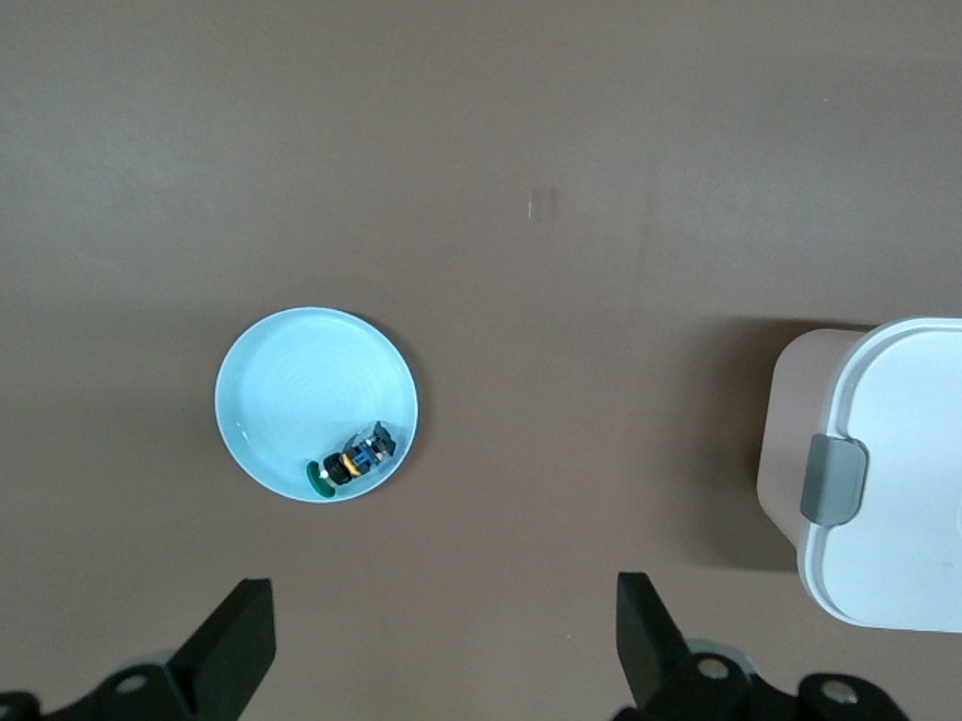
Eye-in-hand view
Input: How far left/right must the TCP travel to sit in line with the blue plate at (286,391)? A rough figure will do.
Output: 0.18 meters left
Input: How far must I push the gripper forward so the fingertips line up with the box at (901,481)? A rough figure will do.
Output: 0.24 meters
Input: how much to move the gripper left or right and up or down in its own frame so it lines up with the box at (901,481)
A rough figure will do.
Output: 0.30 meters right, 0.04 meters down
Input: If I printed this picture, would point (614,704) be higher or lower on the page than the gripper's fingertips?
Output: lower
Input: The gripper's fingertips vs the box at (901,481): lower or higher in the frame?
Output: lower
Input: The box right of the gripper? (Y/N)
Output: Y
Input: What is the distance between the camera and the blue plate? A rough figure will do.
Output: 0.55 meters
